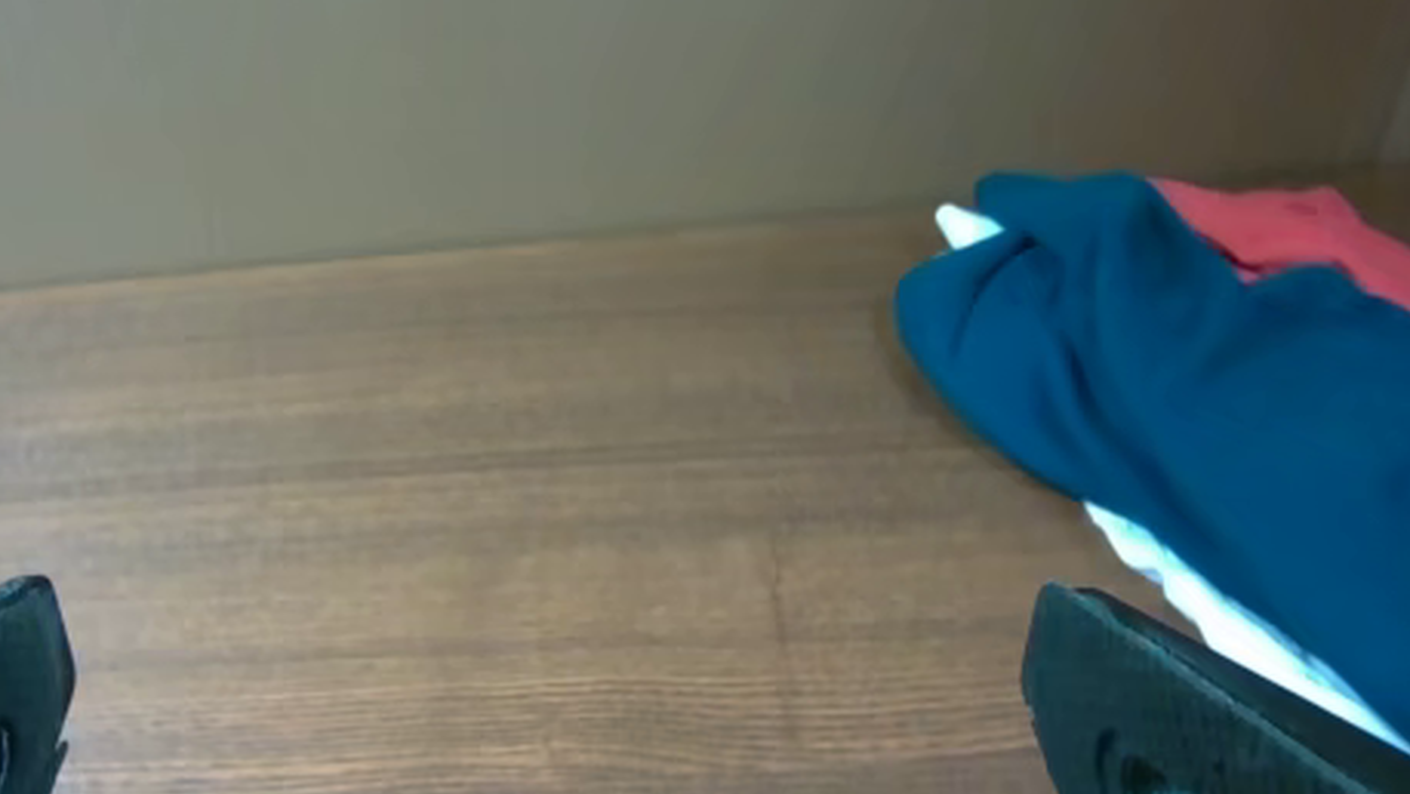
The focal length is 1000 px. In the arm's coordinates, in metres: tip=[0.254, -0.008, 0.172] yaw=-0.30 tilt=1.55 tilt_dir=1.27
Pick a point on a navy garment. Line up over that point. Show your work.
Navy garment: pixel (1328, 447)
Spot straight below the gripper: below the picture
Gap right in the picture: about 0.232 m
Gap up in the picture: about 0.193 m
Picture right, in the arm's axes = (cos(yaw), sin(yaw)) = (cos(-0.30), sin(-0.30)) = (0.955, -0.296)
Picture up, in the arm's axes = (-sin(yaw), cos(yaw)) = (0.296, 0.955)
Move = gap right * picture right + gap up * picture up = 0.232 * (0.955, -0.296) + 0.193 * (0.296, 0.955) = (0.279, 0.116) m
Goal = tip + move = (0.254, -0.008) + (0.279, 0.116) = (0.533, 0.108) m
Distance to move = sqrt(0.279^2 + 0.116^2) = 0.302 m
Lined up before moving (within 0.02 m)? 0.302 >= 0.02, so no
